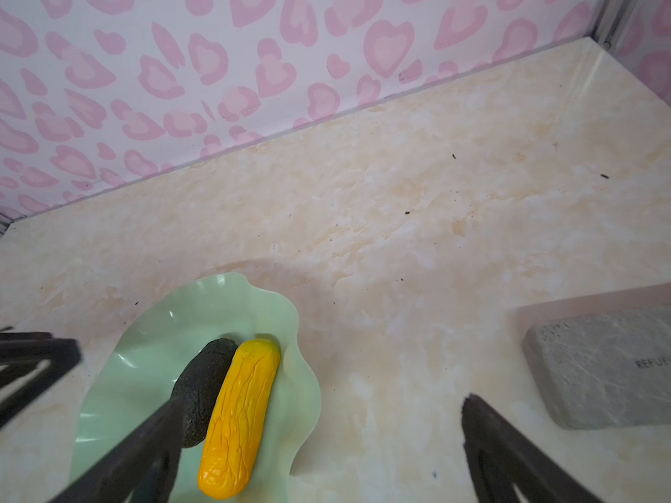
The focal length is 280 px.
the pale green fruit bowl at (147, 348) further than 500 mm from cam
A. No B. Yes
A
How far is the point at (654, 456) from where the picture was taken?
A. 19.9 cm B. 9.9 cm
A
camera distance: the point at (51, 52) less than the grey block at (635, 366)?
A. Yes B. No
B
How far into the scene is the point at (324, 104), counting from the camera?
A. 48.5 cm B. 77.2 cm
A
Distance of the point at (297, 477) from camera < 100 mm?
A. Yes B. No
B
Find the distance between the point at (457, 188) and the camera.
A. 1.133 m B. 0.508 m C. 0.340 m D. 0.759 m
C
